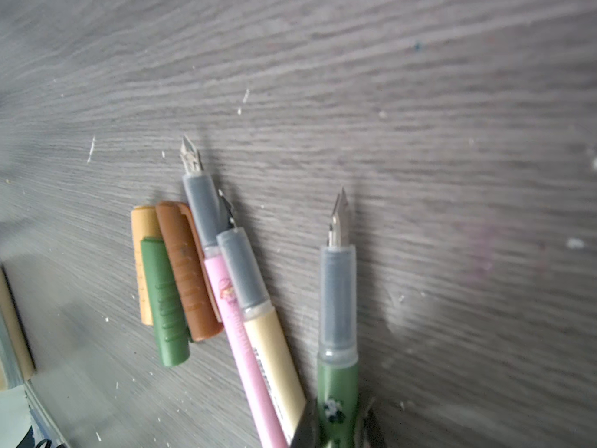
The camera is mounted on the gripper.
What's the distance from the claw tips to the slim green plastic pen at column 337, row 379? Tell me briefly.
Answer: The fingertips are 0.8 in from the slim green plastic pen at column 337, row 379.
